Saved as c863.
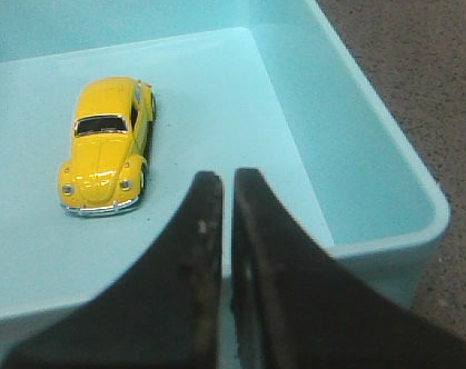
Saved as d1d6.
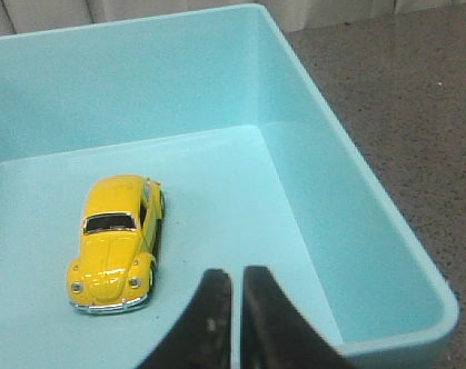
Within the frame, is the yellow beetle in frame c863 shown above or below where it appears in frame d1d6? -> above
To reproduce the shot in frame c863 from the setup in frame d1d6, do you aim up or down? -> down
